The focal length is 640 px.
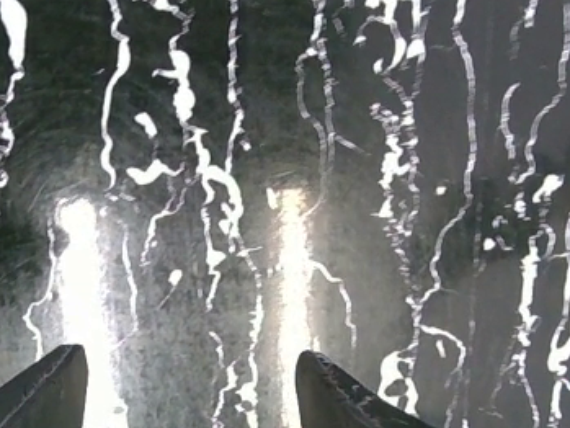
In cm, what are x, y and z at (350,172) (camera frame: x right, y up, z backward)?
(3.1, 2.0, -32.6)

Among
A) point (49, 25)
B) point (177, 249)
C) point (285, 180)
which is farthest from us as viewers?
point (285, 180)

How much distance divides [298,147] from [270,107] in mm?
24

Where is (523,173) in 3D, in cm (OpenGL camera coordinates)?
(13.3, 2.1, -38.5)

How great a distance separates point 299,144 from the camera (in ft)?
1.016

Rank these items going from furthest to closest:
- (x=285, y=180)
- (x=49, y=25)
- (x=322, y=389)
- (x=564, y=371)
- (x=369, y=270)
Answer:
(x=564, y=371)
(x=369, y=270)
(x=285, y=180)
(x=49, y=25)
(x=322, y=389)

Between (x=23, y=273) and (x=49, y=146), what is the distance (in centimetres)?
5.3

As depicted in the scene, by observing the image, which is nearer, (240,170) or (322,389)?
(322,389)

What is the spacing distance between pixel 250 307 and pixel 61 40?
0.145m

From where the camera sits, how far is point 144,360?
0.278 meters

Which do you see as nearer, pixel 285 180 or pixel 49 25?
pixel 49 25

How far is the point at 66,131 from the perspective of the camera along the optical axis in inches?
10.01

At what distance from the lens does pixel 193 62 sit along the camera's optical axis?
0.280 metres

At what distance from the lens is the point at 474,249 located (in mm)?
372

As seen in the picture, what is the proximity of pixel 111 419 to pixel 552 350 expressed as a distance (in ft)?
0.924

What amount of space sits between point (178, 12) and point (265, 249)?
0.367 ft

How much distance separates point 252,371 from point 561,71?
9.68 inches

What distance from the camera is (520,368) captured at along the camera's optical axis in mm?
401

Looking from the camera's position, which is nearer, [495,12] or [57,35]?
[57,35]

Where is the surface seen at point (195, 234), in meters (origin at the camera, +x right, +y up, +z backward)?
(-0.041, -0.009, -0.286)

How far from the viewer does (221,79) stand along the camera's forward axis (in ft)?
0.942

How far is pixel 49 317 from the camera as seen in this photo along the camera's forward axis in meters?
0.255

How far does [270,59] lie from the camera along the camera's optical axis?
299mm
